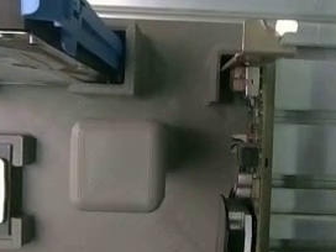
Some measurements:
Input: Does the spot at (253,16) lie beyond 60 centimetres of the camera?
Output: no
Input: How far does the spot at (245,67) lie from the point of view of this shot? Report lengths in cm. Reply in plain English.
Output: The range from the camera to the spot at (245,67) is 22.2 centimetres.
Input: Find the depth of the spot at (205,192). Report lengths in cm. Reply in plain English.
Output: The camera sees the spot at (205,192) at a depth of 29.0 centimetres.
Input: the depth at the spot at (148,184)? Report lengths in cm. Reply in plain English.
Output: The camera is separated from the spot at (148,184) by 15.2 centimetres.
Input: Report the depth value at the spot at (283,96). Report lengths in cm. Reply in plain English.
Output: The spot at (283,96) appears at a camera distance of 29.3 centimetres.
